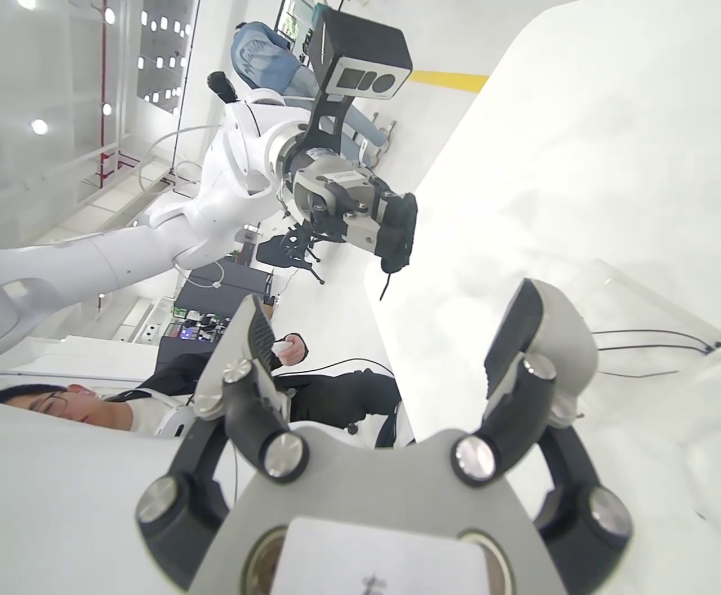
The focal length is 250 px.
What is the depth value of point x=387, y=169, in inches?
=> About 90.2 inches
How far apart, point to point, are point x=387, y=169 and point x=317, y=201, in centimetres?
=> About 229.8 centimetres
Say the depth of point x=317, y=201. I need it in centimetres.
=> About 19.4 centimetres
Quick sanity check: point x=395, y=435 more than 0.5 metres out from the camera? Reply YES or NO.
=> YES
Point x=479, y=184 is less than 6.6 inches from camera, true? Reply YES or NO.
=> NO
